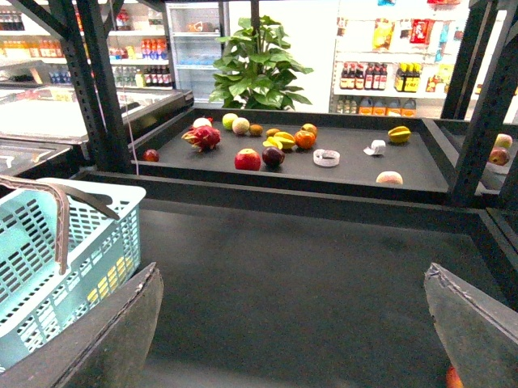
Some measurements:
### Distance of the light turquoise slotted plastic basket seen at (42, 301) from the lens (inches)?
About 16.3 inches.

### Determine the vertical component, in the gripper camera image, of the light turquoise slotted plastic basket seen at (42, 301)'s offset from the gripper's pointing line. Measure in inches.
Down by 9.9 inches.

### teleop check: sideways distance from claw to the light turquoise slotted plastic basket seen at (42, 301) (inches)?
Left by 11.4 inches.

